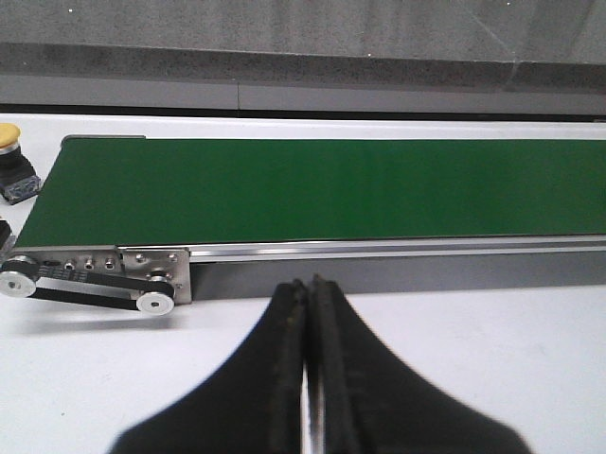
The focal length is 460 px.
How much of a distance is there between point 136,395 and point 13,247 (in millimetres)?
142

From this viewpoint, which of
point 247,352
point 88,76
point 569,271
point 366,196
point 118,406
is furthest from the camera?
point 88,76

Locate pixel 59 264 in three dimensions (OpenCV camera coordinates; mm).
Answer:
(-184, 44, 352)

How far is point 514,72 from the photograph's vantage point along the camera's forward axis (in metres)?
0.636

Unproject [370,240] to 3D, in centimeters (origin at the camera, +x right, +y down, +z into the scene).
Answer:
(5.6, 2.9, 38.6)

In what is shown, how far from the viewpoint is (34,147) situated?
1.829 feet

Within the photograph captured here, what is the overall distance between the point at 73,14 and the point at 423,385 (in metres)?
0.701

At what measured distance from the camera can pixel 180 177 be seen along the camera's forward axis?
0.427 metres

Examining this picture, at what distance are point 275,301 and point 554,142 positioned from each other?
19.98 inches

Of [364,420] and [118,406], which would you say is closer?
[364,420]

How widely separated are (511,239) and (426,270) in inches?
3.46

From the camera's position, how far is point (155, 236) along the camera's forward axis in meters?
0.368

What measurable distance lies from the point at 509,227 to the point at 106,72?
19.66 inches

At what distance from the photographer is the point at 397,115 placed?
2.218 ft

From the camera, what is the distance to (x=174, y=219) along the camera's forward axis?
0.384m

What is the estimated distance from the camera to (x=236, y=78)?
1.995 feet

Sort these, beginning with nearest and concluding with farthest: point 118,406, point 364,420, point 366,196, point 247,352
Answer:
point 364,420, point 247,352, point 118,406, point 366,196

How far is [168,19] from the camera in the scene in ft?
2.100

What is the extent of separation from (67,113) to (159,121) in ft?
0.397

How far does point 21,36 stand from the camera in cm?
55.9

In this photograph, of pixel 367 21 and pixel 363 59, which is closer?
pixel 363 59

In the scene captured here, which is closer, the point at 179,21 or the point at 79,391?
the point at 79,391

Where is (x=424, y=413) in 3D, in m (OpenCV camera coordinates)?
(0.016, 0.028, 0.062)
